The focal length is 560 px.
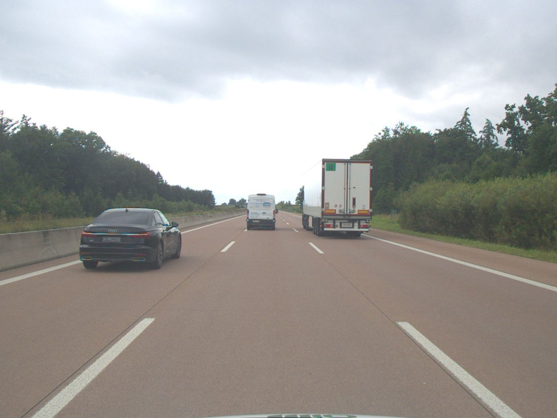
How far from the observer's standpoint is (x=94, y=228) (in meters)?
10.7

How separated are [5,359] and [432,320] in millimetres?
5317

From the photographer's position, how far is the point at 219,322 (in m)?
7.55

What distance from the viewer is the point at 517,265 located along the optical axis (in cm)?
1568

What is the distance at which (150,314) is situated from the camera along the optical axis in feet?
26.7

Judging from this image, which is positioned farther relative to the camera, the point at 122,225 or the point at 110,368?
the point at 122,225

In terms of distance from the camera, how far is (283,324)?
7570mm

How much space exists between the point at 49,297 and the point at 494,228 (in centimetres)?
2668

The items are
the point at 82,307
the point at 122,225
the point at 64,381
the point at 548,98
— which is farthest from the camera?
the point at 548,98

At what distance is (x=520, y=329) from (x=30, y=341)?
605 centimetres

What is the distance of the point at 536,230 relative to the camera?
89.1 ft

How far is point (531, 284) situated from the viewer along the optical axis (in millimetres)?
11722

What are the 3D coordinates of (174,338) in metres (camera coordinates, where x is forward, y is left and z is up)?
(6.68, 1.23, -1.46)

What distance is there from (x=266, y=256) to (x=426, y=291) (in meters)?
8.10

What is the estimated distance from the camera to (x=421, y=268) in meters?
14.8

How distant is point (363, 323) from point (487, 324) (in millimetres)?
1661

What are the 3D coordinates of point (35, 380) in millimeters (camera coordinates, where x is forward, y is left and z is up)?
(5029, 2166, -1452)

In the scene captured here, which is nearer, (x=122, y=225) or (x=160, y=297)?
(x=160, y=297)

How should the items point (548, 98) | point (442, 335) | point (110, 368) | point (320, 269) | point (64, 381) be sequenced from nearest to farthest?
point (64, 381)
point (110, 368)
point (442, 335)
point (320, 269)
point (548, 98)

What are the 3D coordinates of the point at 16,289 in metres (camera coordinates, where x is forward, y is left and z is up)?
(10.38, 4.82, -1.42)

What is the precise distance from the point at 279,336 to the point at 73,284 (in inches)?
233

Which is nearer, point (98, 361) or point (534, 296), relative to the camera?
point (98, 361)

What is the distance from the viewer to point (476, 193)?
3411cm
